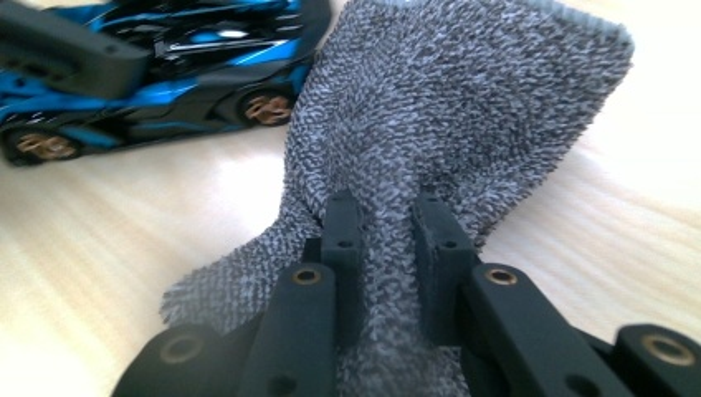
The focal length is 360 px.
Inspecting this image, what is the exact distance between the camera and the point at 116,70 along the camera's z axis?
4.54 inches

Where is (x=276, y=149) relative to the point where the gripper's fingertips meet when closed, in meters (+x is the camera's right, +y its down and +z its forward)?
(-0.039, -0.026, 0.036)

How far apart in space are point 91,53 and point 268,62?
0.179ft

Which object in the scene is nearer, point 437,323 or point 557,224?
point 437,323

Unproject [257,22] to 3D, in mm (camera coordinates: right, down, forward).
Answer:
(-37, -70, 142)

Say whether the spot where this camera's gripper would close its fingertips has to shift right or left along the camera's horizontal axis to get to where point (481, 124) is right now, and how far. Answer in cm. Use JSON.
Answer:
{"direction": "right", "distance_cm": 2.6}

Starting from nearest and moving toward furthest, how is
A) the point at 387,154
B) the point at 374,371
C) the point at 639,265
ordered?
1. the point at 374,371
2. the point at 387,154
3. the point at 639,265

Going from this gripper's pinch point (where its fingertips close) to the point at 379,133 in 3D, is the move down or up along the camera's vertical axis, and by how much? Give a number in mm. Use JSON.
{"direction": "up", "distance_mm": 24}

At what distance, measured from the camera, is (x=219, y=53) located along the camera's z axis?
0.134 metres

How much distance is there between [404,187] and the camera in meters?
0.092

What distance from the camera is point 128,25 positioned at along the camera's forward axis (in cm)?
13.4

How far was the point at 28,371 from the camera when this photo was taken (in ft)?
0.383

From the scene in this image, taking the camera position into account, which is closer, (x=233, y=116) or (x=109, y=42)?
(x=109, y=42)

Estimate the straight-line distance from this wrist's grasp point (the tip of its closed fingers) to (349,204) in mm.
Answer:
25

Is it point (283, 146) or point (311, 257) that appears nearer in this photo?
point (311, 257)

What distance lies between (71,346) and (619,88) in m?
0.233

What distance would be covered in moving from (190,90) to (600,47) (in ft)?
0.416

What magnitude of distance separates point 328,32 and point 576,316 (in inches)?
5.09

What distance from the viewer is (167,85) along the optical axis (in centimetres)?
13.3

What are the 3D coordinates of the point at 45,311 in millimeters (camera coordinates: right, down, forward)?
(-106, 40, 125)

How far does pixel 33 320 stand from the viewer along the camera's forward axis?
0.406 ft

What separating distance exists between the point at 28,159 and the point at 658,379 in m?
0.202

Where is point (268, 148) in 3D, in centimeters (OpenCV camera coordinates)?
(-3.4, -2.1, 14.9)

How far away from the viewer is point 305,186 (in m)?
0.103

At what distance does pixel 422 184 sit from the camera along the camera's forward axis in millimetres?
95

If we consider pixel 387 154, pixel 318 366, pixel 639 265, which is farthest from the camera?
pixel 639 265

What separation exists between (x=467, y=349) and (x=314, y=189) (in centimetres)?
5.5
